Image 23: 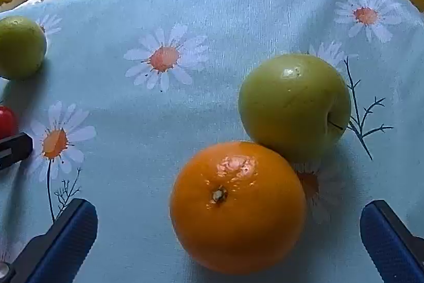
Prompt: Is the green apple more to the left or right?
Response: right

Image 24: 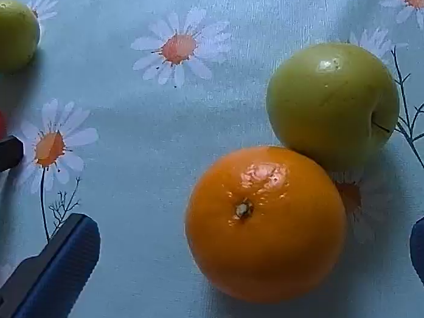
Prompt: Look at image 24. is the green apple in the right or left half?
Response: right

